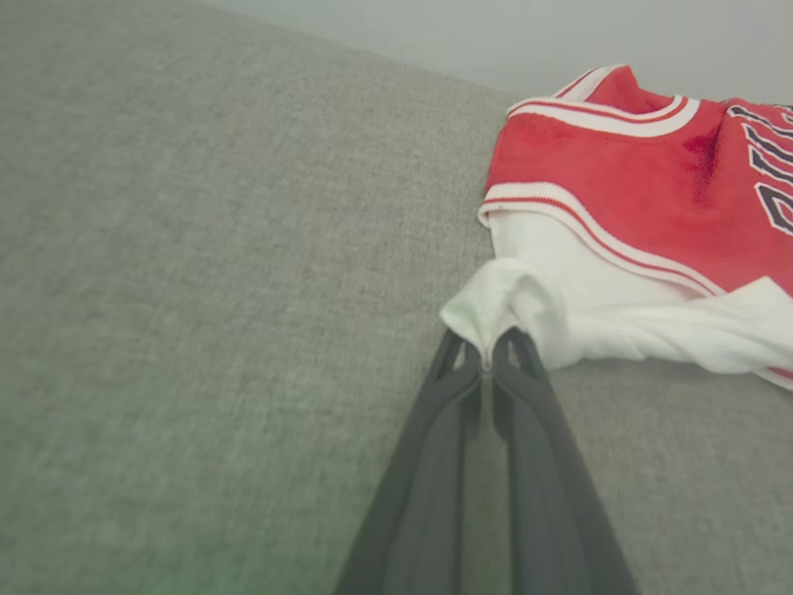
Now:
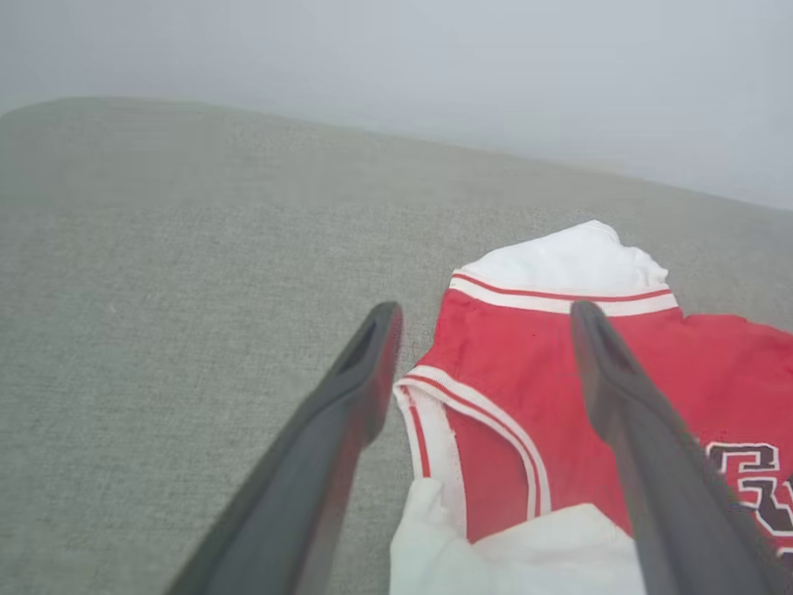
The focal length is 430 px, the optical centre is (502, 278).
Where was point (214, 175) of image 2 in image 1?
[150, 137]
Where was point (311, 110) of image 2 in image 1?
[367, 45]
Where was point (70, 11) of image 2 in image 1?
out of view
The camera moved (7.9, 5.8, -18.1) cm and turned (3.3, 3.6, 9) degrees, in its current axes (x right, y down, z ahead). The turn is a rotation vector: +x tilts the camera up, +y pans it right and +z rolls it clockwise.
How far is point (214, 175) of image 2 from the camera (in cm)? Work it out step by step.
In image 1: (150, 137)
Lens distortion: too large to triangulate
Depth ≈ 32.7 cm
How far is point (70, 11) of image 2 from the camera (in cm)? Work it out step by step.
In image 1: out of view, so can't triangulate
Depth ≈ 47.3 cm
